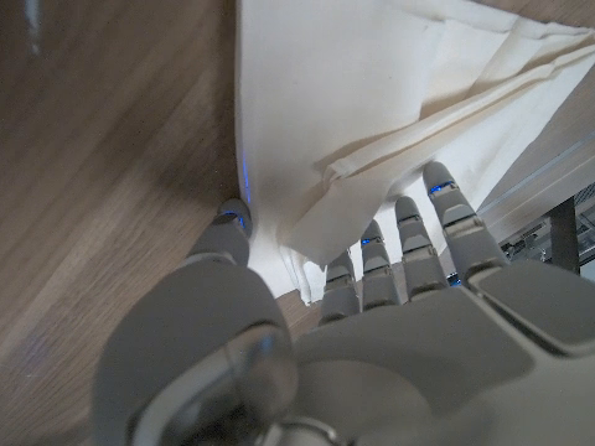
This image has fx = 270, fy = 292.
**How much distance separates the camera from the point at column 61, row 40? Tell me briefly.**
Around 8.2 centimeters.

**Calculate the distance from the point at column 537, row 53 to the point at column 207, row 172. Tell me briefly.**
They're about 19.1 centimeters apart.

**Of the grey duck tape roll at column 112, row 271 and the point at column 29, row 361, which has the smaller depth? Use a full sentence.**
I can't tell, because I don't see any grey duck tape roll.

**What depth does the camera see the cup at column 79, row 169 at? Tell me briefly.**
No cup in view, so I can't say.

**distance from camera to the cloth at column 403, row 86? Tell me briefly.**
13.1 centimeters.

